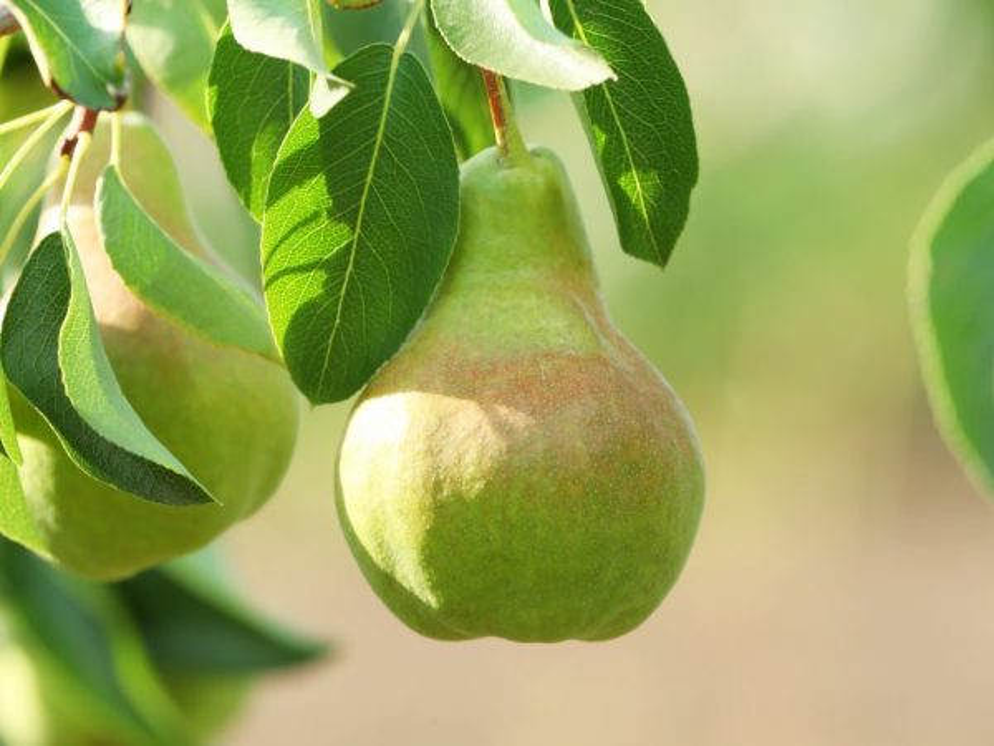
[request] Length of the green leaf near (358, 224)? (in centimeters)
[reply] 7.0 cm.
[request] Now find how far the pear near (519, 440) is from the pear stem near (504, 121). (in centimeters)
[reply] 8.2 cm.
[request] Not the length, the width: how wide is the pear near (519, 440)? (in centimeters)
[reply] 6.8 cm.
